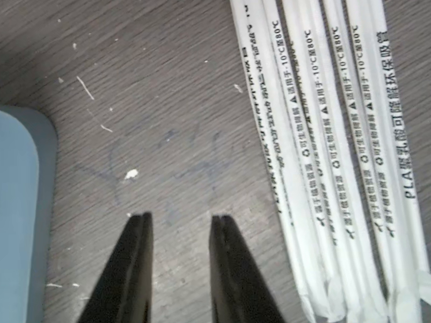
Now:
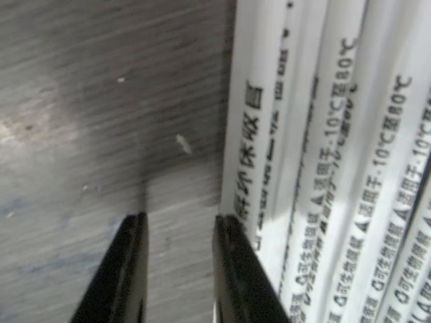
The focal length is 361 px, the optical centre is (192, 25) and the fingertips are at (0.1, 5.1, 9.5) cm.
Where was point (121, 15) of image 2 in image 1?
[201, 34]
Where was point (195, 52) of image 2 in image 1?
[232, 44]
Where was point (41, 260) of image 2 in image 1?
[184, 168]
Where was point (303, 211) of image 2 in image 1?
[289, 107]
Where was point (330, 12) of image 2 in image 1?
[265, 13]
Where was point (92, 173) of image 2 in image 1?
[201, 110]
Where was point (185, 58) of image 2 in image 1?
[228, 47]
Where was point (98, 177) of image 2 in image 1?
[204, 113]
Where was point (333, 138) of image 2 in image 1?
[286, 65]
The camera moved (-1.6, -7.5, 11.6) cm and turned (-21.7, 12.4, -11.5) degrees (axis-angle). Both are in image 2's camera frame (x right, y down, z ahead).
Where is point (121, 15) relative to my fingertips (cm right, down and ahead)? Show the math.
Same point in image 1: (201, 34)
Lens distortion: small
Corrected for the turn = (201, 34) rotated by (21.7, -12.4, 11.5) degrees = (132, -116)
Parallax in y = -116 - 15 = -131 px
Pixels from centre = -116 - 25 = -141 px
Depth = (focal length · move down - pixels from centre · move ahead) / parallax = (361 · (-7.5) - (-141) · 11.6) / (-131) = (-2707.5 - (-1635.6)) / (-131) = -1071.9 / (-131) = 8.2 cm
Right of the camera = (x - centre x) · depth / focal length = (121 - 192) · 8.2 / 361 = -1.6 cm
Down from the camera = (y - centre y) · depth / focal length = (15 - 25) · 8.2 / 361 = -0.2 cm
From the fingertips = (right, down, depth) - fingertips = (-1.6, -0.2, 8.2) - (0.1, 5.1, 9.5) = (-1.7, -5.3, -1.3) cm
Between the fingers? no
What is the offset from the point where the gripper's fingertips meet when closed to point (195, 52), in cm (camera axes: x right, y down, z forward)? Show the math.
Same point in image 1: (232, 44)
Lens distortion: small
Corrected for the turn = (232, 44) rotated by (21.7, -12.4, 11.5) degrees = (163, -97)
Parallax in y = -97 - 52 = -149 px
Pixels from centre = -97 - 25 = -122 px
Depth = (focal length · move down - pixels from centre · move ahead) / parallax = (361 · (-7.5) - (-122) · 11.6) / (-149) = (-2707.5 - (-1415.2)) / (-149) = -1292.3 / (-149) = 8.7 cm
Right of the camera = (x - centre x) · depth / focal length = (195 - 192) · 8.7 / 361 = 0.1 cm
Down from the camera = (y - centre y) · depth / focal length = (52 - 25) · 8.7 / 361 = 0.7 cm
From the fingertips = (right, down, depth) - fingertips = (0.1, 0.7, 8.7) - (0.1, 5.1, 9.5) = (0.0, -4.4, -0.8) cm
Between the fingers? no
